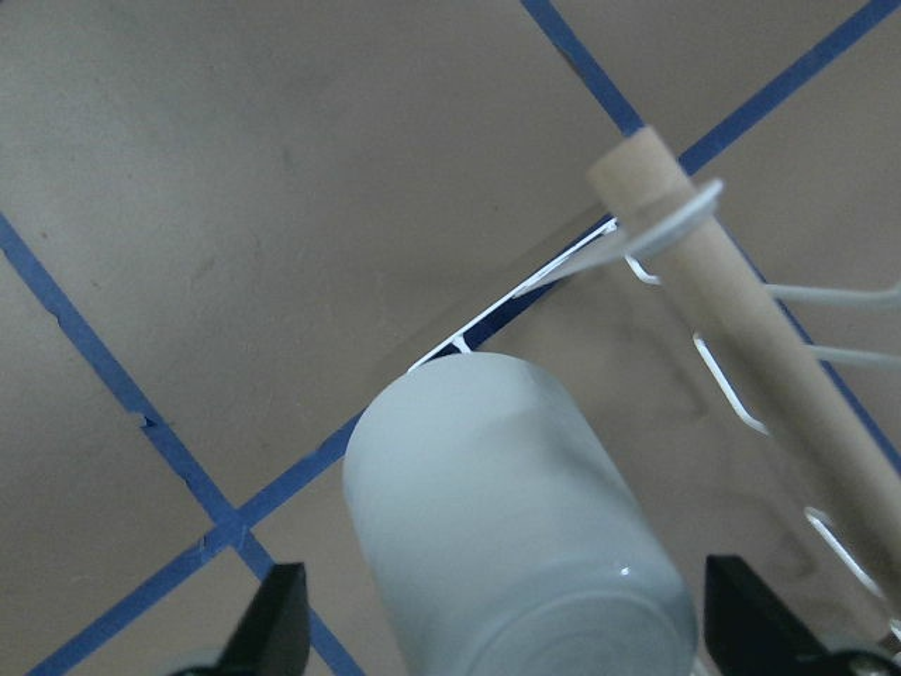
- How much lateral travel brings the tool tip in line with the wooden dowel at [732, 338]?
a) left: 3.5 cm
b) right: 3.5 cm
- b)
